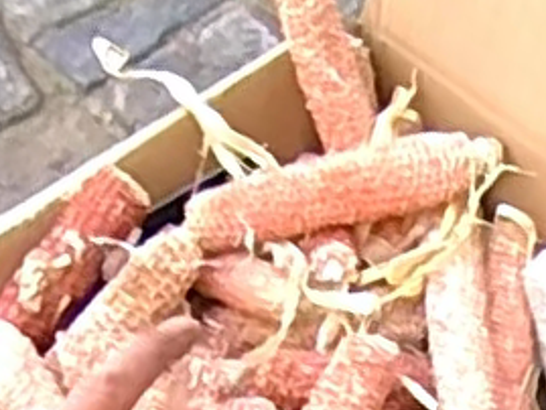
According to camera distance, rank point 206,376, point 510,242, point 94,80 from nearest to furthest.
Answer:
point 206,376
point 510,242
point 94,80

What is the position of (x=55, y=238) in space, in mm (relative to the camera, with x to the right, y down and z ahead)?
(-90, 15, 526)

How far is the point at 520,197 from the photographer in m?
0.530

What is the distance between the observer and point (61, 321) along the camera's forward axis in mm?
519

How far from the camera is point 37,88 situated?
2.656 feet

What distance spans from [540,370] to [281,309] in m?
0.119

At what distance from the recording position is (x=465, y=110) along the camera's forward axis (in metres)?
0.538

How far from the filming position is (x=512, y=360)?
503 millimetres

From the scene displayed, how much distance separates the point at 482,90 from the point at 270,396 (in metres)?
0.161

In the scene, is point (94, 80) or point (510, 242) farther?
point (94, 80)

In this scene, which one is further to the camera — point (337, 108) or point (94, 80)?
point (94, 80)

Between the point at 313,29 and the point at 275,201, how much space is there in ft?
0.257

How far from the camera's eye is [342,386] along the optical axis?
18.32 inches

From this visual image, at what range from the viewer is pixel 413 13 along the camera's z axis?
54.4 centimetres

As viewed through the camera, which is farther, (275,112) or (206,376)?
(275,112)

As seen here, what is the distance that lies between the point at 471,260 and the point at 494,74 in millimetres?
80

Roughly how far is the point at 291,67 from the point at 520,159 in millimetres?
114

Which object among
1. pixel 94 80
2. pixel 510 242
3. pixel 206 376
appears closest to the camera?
pixel 206 376

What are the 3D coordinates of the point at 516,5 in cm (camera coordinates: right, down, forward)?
(9.9, -8.1, 49.6)

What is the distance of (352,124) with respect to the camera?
0.545 meters

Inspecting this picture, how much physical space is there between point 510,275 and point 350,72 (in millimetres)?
114

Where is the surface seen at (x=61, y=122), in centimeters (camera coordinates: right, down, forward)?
(-13.0, -5.0, 79.1)

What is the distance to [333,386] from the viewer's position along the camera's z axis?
466 millimetres
